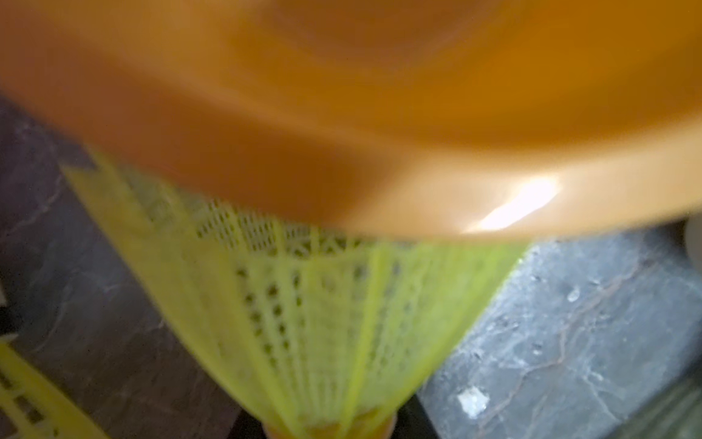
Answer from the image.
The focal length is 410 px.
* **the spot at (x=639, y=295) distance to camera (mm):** 103
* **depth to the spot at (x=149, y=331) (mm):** 96
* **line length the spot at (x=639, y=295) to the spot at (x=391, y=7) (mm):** 86
